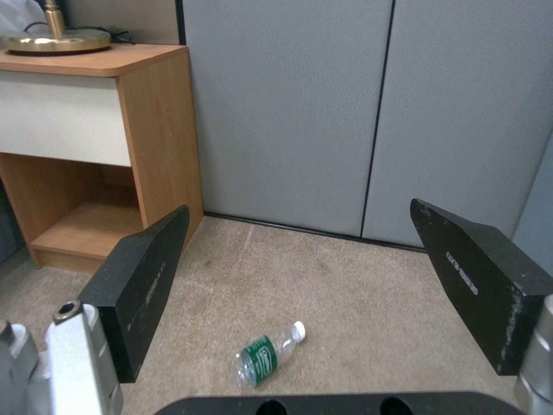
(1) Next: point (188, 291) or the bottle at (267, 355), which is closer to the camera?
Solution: the bottle at (267, 355)
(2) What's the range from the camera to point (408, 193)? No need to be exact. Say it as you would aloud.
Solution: thirty-two inches
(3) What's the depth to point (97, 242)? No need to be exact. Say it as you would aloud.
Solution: thirty-two inches
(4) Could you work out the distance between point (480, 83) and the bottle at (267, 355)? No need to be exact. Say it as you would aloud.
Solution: twenty-seven inches
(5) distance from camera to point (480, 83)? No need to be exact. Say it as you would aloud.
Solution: twenty-seven inches
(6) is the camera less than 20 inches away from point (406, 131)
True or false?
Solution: false
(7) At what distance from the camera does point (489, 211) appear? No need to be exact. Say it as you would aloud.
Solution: thirty-one inches
